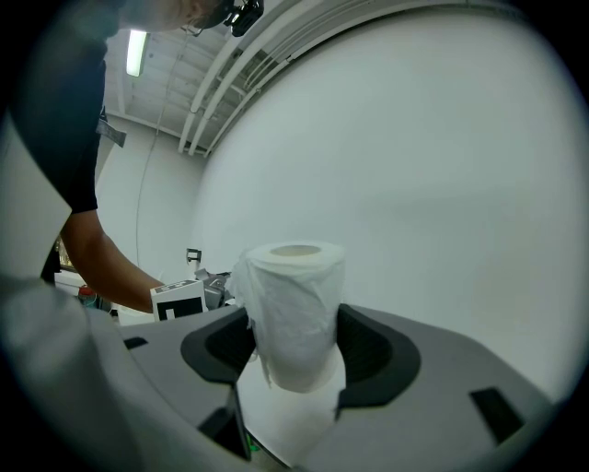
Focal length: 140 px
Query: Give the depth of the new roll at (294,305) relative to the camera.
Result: 0.076 m, roughly.
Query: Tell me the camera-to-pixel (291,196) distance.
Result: Maybe 0.411 m.
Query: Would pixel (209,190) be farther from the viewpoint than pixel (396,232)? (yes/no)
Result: yes
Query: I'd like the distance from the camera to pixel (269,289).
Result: It's about 0.076 m away.
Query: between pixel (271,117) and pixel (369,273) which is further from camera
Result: Farther: pixel (271,117)
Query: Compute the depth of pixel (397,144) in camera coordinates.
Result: That's 0.227 m.
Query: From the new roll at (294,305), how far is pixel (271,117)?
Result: approx 0.928 m
